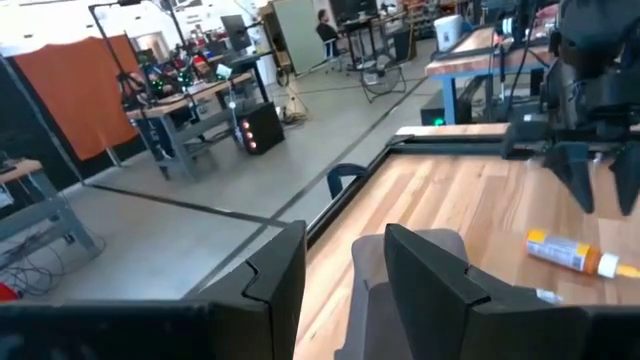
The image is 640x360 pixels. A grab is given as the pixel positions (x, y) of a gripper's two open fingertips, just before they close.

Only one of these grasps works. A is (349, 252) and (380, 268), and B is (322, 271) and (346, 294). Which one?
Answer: A

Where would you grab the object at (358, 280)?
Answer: [[346, 276], [382, 243]]

